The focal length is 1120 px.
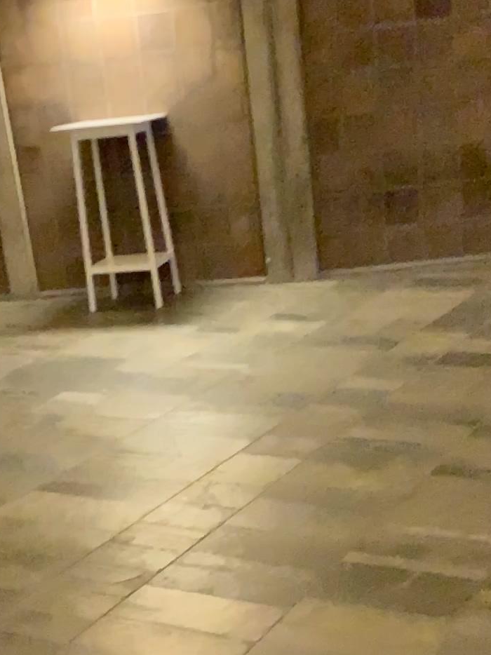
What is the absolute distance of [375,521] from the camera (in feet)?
11.7

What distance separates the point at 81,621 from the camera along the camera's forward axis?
311 cm

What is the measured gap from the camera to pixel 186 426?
4.70 m

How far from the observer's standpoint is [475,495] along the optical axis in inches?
145

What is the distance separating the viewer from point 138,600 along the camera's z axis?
10.5 feet

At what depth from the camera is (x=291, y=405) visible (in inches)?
191
